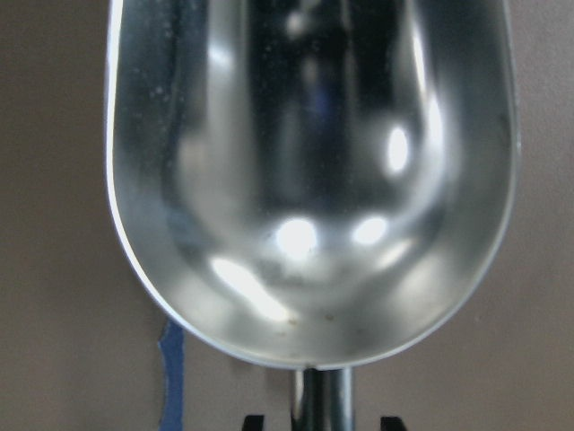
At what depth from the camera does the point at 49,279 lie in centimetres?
14.6

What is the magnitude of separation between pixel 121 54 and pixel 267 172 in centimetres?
4.9

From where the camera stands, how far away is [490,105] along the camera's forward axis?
0.12 metres

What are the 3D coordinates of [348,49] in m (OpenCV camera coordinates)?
(0.018, -0.048, 0.122)

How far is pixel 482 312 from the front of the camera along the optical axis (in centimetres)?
17.2

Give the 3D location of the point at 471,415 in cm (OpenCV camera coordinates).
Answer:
(8.5, 9.3, 19.2)

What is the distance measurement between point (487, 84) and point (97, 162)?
0.12 meters

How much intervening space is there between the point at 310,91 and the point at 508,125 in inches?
2.35

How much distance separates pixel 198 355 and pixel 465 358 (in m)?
0.11

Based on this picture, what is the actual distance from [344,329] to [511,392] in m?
0.12

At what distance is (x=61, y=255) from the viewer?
0.471 ft

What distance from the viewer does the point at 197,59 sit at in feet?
0.38

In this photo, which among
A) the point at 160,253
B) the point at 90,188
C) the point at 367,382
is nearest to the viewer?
the point at 160,253

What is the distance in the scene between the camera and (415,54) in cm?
12.2

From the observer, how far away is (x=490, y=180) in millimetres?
124

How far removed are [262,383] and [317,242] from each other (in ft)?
0.27

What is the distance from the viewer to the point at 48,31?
0.393ft

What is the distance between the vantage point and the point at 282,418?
7.06 inches

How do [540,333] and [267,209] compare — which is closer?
[267,209]

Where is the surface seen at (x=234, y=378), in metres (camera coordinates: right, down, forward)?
(-0.022, 0.067, 0.170)

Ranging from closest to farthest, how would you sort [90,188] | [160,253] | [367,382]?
[160,253], [90,188], [367,382]

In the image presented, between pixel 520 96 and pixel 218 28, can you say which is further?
pixel 520 96

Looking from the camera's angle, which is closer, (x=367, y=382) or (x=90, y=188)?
(x=90, y=188)
